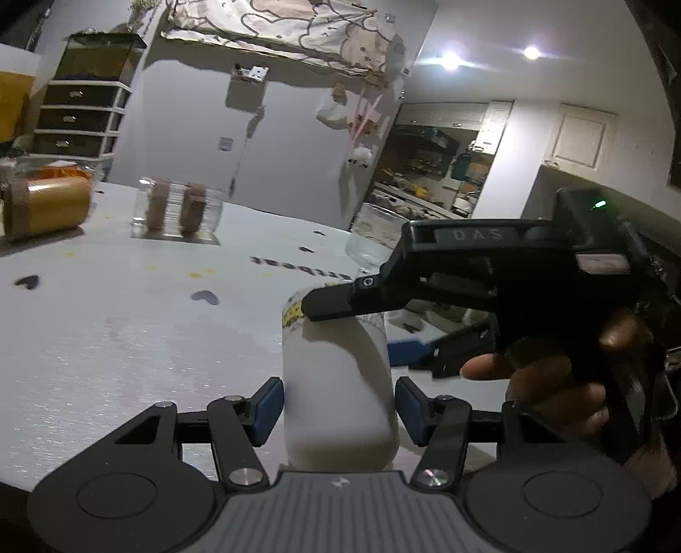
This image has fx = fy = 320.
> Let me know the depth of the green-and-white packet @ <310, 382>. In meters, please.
green-and-white packet not found
> Need to know the nearer one: the surface at <505, 168> or the white table @ <128, 340>.
the white table @ <128, 340>
> If I'm looking through this camera, how far away is the surface at <505, 93> (meters)?
about 1.69 m
